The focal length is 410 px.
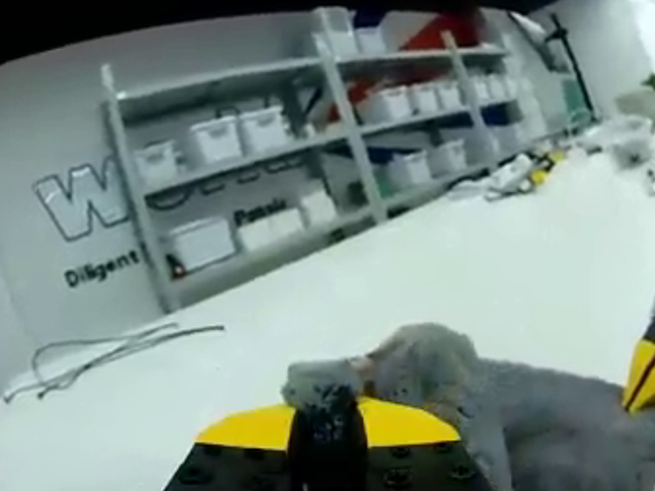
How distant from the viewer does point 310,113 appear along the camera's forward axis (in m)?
3.254

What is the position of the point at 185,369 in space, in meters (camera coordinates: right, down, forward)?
(-0.228, 0.203, 0.620)

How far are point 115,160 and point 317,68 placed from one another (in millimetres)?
1593

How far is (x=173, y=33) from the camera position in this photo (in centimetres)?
278.1

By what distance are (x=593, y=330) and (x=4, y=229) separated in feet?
9.824

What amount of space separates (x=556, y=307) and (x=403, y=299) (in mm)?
262

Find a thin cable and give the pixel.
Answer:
(115, 350)

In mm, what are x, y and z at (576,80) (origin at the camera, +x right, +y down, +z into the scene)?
(1364, -880, 1824)

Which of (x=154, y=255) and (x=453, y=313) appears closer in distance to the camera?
(x=453, y=313)

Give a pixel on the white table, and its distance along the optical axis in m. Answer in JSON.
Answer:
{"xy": [473, 282], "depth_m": 0.591}

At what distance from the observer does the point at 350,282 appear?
33.38 inches

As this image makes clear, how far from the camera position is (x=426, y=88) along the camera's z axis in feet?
10.770

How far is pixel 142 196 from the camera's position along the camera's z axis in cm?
207.7

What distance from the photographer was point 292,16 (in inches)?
132.15

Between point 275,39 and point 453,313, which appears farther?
point 275,39

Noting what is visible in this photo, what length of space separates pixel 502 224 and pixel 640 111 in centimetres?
241.8

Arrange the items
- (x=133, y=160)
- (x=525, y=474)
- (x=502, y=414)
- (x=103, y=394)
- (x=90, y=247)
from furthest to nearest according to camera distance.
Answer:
(x=90, y=247)
(x=133, y=160)
(x=103, y=394)
(x=502, y=414)
(x=525, y=474)

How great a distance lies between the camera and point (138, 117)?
2.475 m

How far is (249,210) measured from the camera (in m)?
2.992

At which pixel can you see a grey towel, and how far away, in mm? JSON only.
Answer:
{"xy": [560, 437], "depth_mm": 195}
